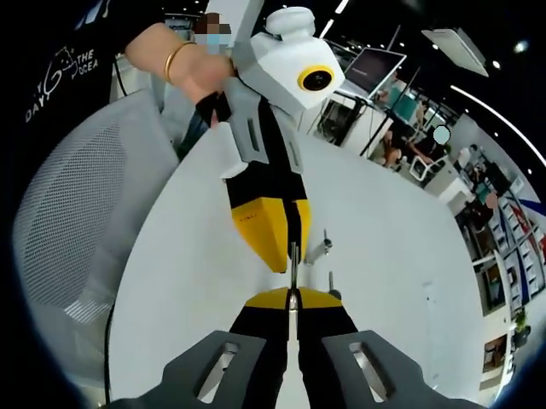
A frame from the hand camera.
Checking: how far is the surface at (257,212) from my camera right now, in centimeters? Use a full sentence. The distance between the lens and the surface at (257,212) is 9.7cm.
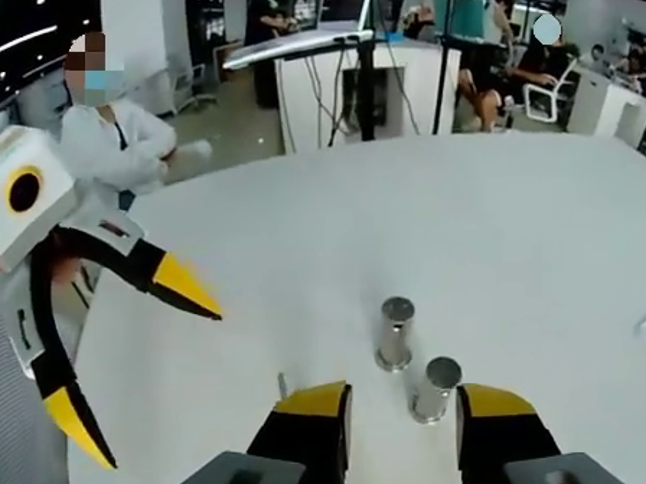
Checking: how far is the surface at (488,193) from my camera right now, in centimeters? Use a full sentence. The distance between the lens and the surface at (488,193) is 35.4cm.
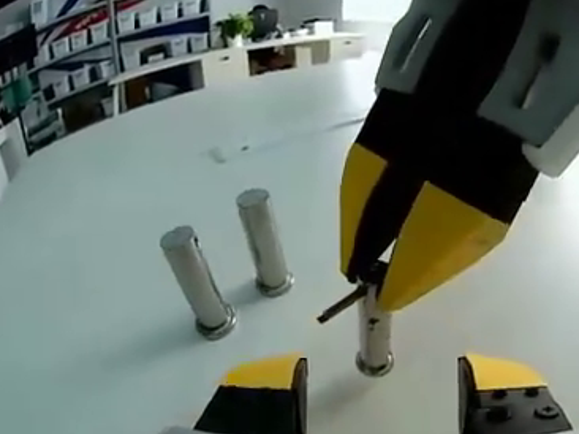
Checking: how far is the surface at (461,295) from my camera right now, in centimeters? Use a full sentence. The distance between the lens and the surface at (461,295) is 18.0cm.
